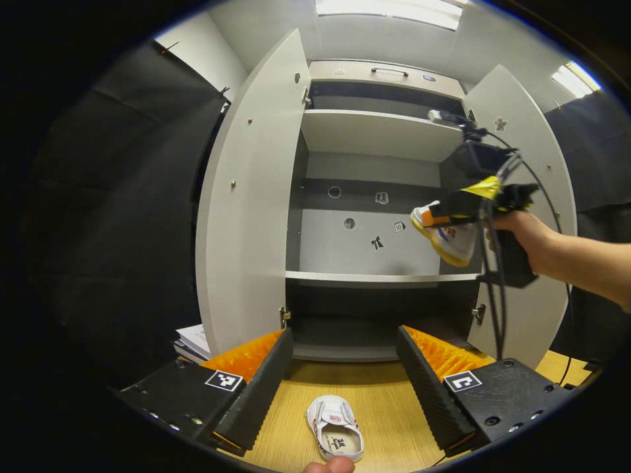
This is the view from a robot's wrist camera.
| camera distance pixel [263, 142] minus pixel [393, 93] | -20.8 centimetres. |
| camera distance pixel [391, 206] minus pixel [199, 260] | 51.1 centimetres. |
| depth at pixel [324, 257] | 72.7 centimetres. |
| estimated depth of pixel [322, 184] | 71.7 centimetres. |
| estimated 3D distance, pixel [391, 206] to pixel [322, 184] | 25.6 centimetres. |
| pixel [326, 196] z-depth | 71.7 centimetres. |
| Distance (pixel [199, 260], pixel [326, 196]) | 59.0 centimetres. |
